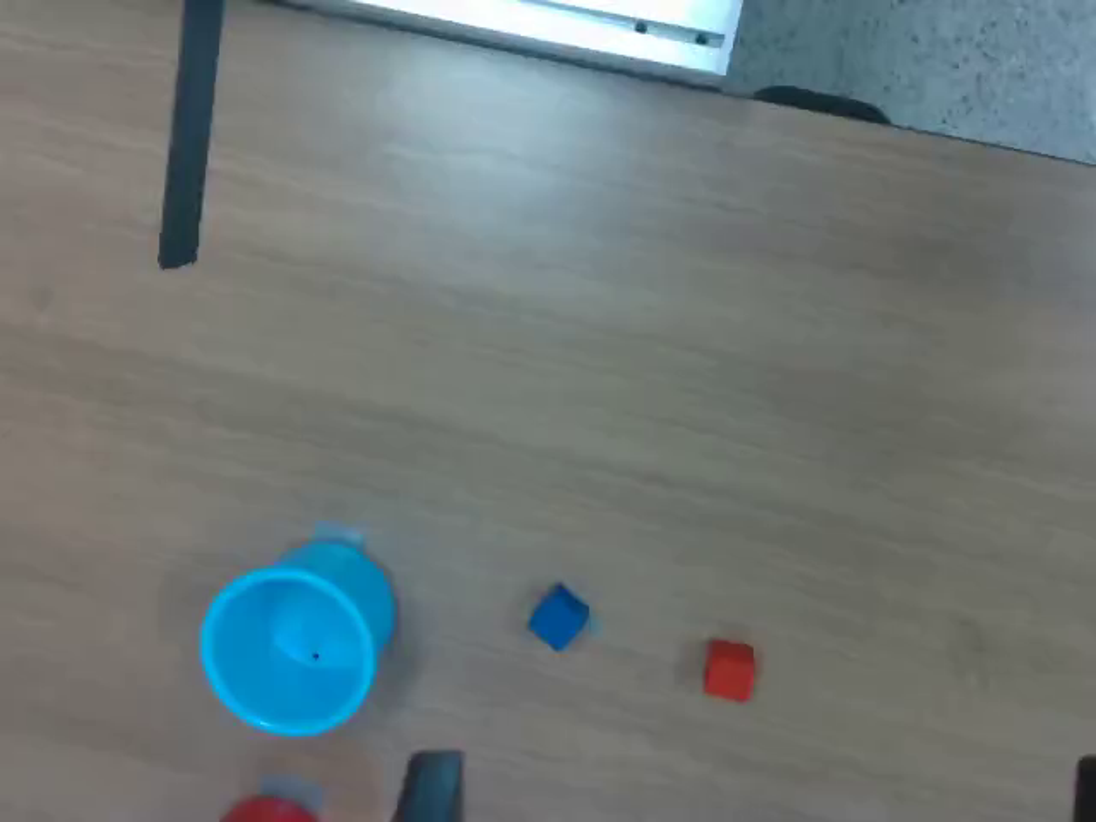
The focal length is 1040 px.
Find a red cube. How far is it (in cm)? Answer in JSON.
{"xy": [732, 670], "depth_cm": 60.2}
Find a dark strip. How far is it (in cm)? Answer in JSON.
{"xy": [189, 137], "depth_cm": 60.5}
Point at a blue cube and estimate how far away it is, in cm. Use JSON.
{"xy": [557, 617], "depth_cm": 61.0}
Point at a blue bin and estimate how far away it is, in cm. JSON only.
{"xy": [295, 637], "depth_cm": 65.3}
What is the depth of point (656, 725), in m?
0.643
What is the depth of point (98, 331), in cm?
63.6
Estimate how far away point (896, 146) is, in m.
0.557
